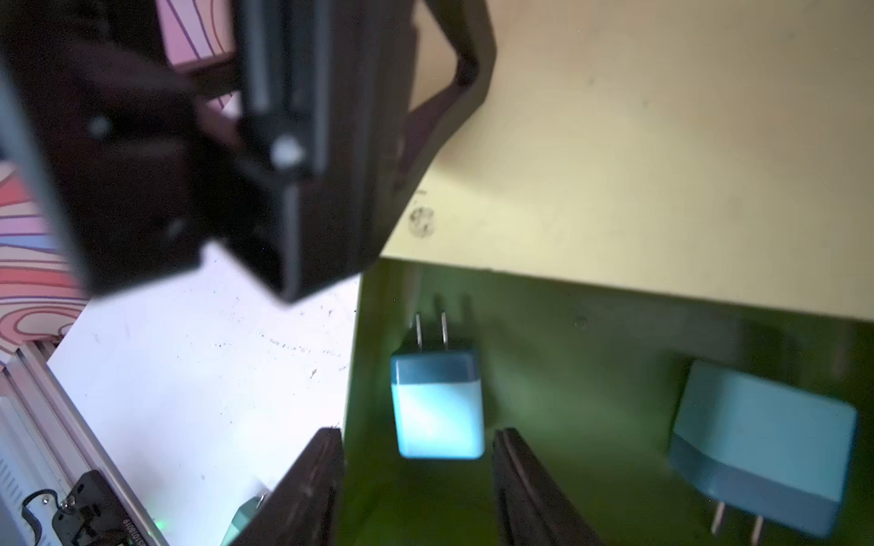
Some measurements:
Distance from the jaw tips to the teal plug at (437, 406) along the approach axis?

Approximately 3.6 cm.

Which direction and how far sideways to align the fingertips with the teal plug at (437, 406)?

That's 0.5 cm to the right.

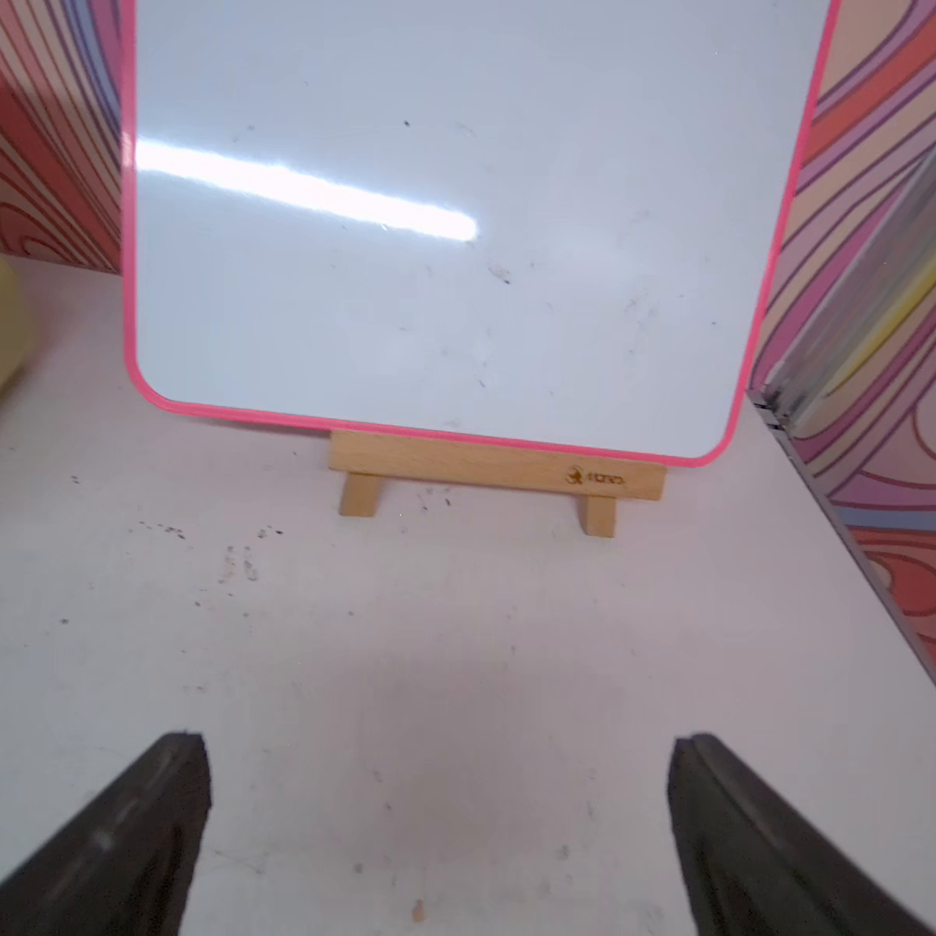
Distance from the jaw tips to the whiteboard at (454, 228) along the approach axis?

Approximately 23.2 cm.

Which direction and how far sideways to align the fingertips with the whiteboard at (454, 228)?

That's 0.2 cm to the left.

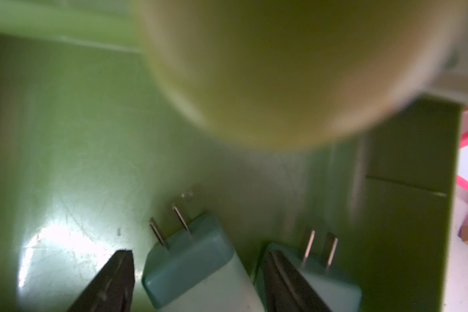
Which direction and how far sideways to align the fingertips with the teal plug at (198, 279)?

That's 0.3 cm to the left.

